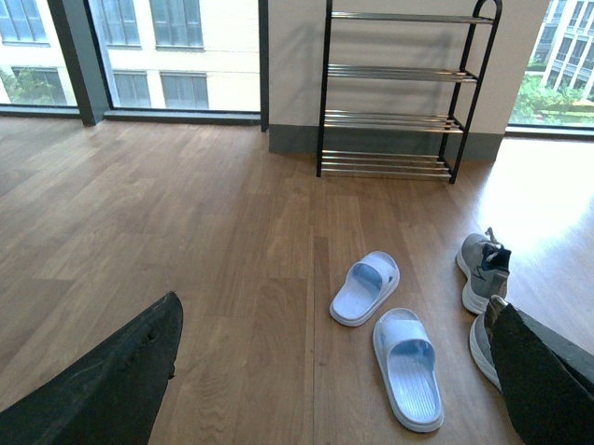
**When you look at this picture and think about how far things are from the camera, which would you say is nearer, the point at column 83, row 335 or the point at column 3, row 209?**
The point at column 83, row 335.

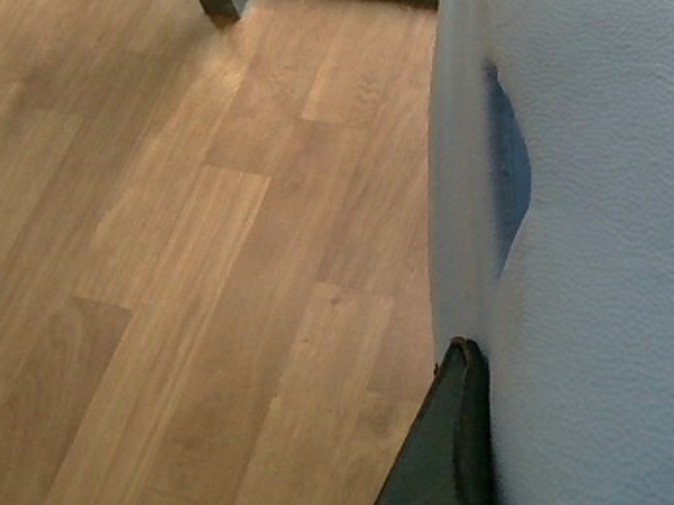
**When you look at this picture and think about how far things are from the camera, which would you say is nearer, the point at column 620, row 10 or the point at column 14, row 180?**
The point at column 620, row 10.

